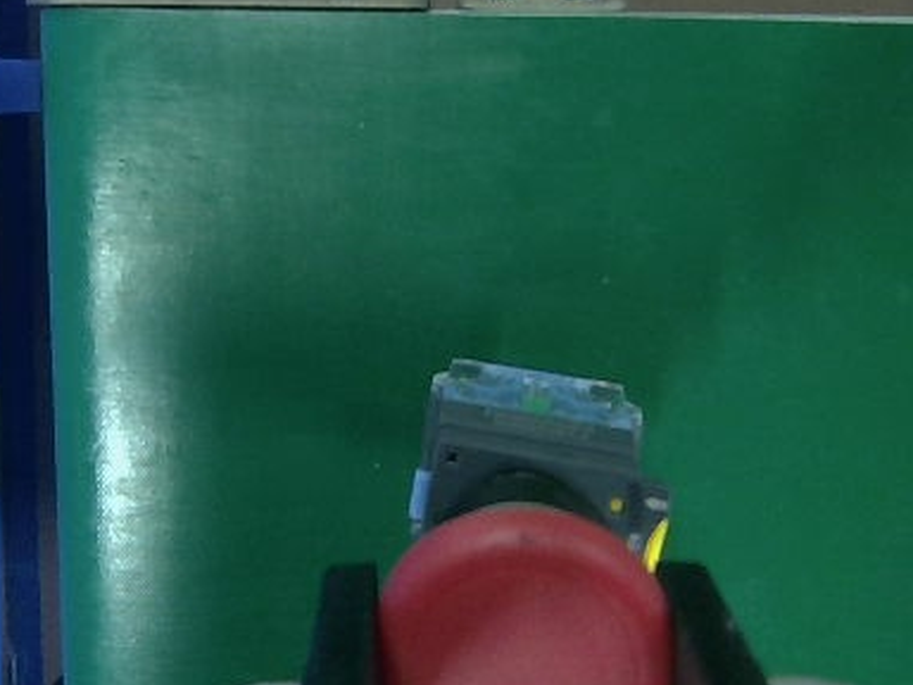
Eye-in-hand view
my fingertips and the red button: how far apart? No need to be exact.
22 millimeters.
